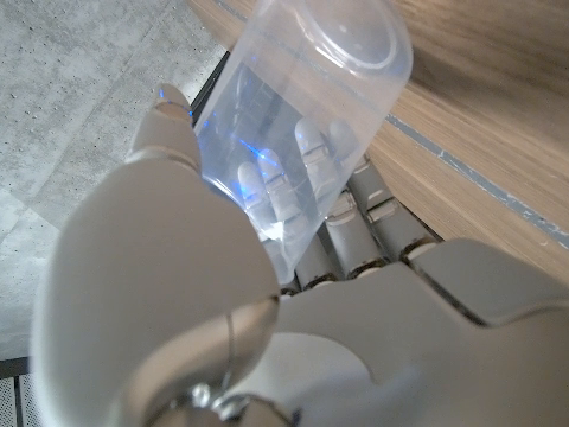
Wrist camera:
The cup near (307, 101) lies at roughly 12.1 cm from the camera.
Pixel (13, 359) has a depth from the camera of 116.3 cm.
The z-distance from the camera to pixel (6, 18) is 58.6 cm.
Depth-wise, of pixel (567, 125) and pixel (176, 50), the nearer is pixel (567, 125).
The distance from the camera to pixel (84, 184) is 88.8 cm.
